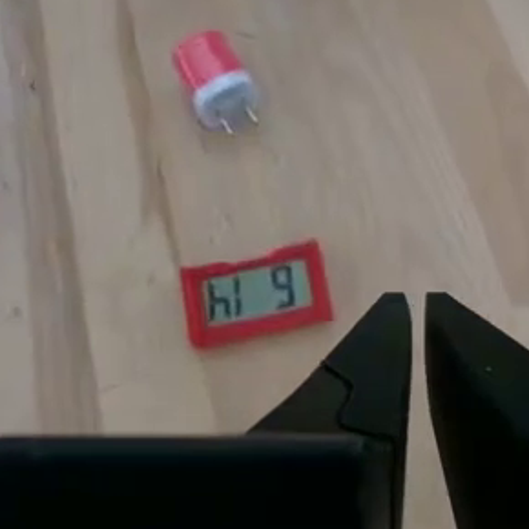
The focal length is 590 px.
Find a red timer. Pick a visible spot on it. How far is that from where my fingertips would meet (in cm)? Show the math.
Where the fingertips would meet: pixel (413, 315), depth ≈ 10.9 cm
Red timer: pixel (258, 296), depth ≈ 25.8 cm
Ahead = object depth - fingertip depth = 25.8 - 10.9 = 14.9 cm
Right of the fingertips ≈ -5.3 cm
Down from the fingertips ≈ 1.7 cm
Total distance = √(ahead² + right² + down²) = √(14.9² + (-5.3)² + 1.7²) = 15.9 cm
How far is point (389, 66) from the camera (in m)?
0.31
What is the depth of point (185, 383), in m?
0.26
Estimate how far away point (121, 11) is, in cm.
32.1
